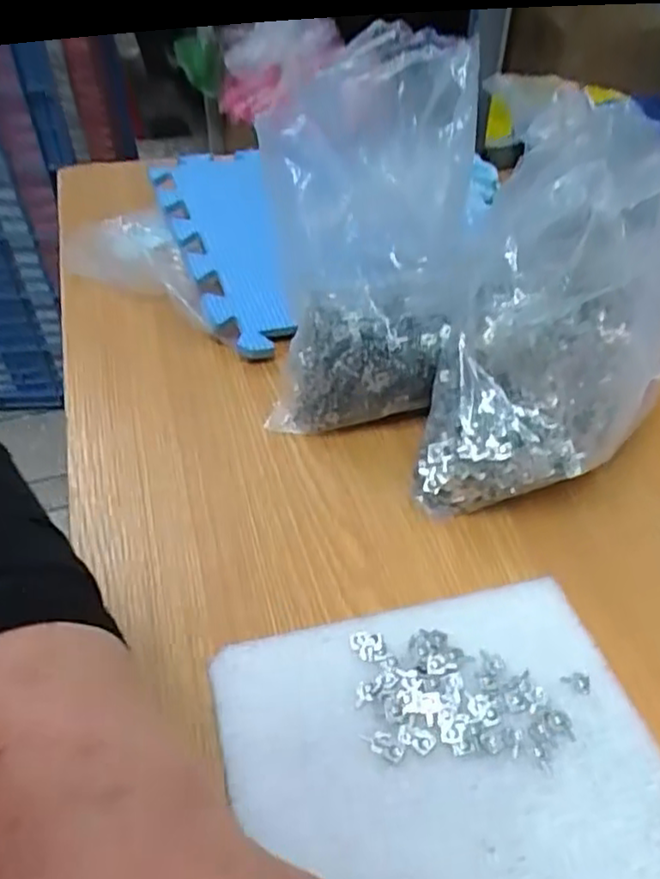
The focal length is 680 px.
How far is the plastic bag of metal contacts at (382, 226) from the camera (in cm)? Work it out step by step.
Endpoints: (377, 21), (361, 424)
True span: about 24.0 cm
Span in the image = sqrt((377 - 361)^2 + (424 - 21)^2) = 403 px
Distance = focal length * true span / span in the image = 680 * 24.0 / 403 = 40.5 cm
